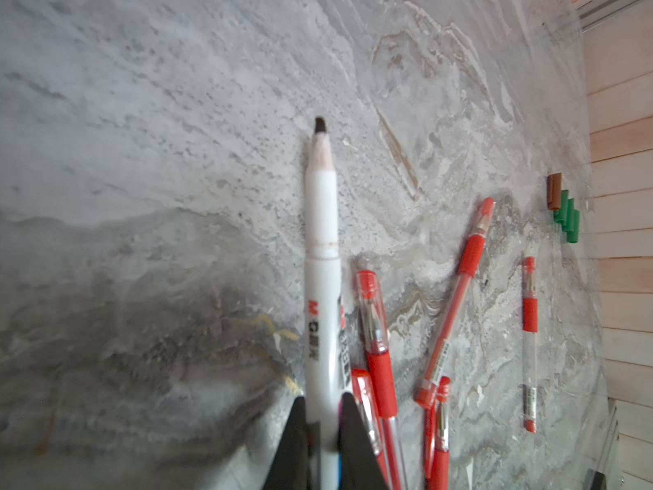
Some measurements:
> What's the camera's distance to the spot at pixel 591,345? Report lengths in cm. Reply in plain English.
Maybe 44.4 centimetres.
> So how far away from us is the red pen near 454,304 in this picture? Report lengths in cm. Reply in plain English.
Looks like 17.2 centimetres.
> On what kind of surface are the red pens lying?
A grey, stone-like surface
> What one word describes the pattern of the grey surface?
Marbled
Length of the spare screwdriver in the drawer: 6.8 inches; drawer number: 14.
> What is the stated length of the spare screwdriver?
6.8 inches
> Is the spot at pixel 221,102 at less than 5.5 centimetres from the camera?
No
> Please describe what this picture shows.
A white pencil with a dark tip is seen close up near the dark gripper, with several red pens and some small green and brown objects lying on a grey surface beyond it.
